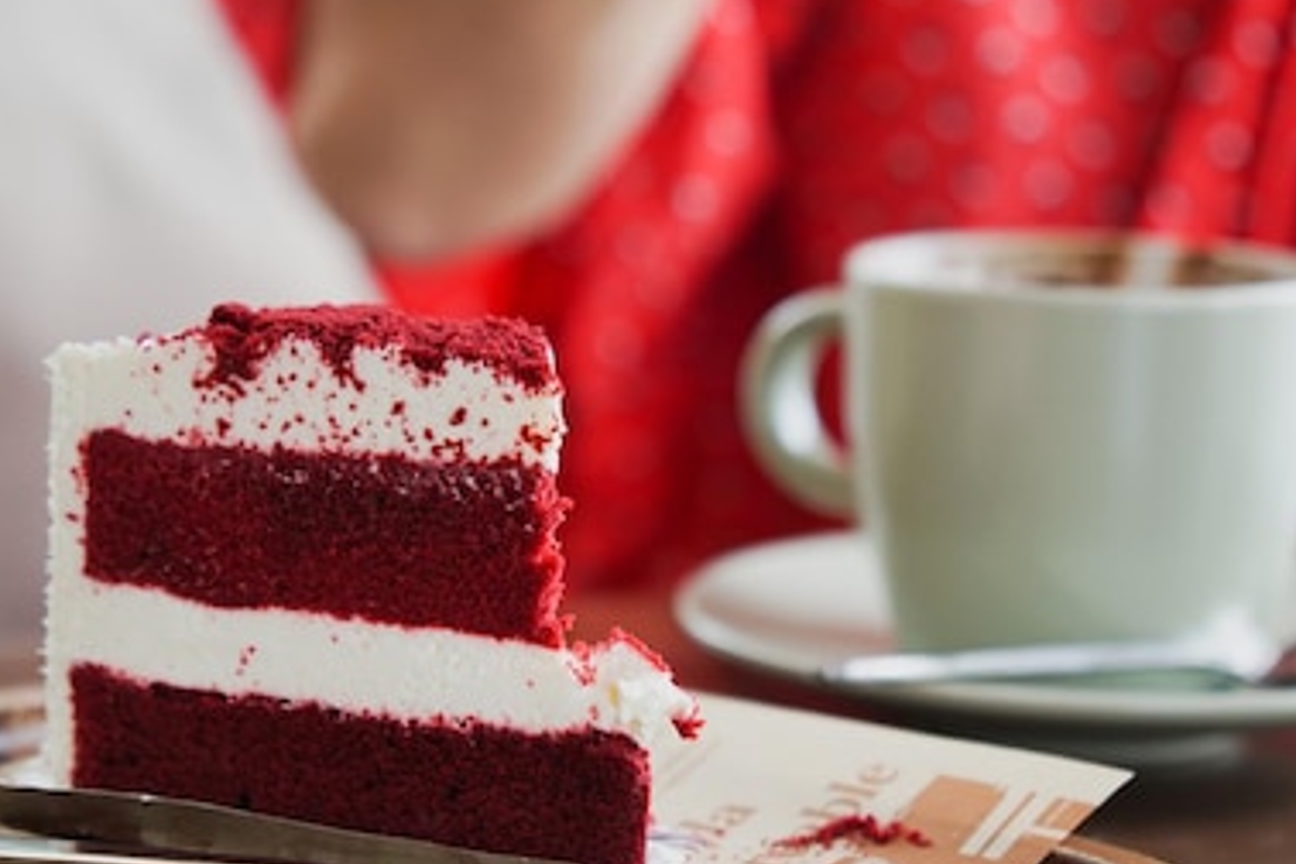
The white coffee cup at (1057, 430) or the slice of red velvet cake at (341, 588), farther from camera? I'd go with the white coffee cup.
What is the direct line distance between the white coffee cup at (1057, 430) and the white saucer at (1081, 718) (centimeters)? About 6.3 centimeters apart.
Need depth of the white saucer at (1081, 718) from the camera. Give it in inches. About 28.8 inches.
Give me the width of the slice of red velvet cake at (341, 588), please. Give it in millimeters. The slice of red velvet cake at (341, 588): about 89 millimeters.
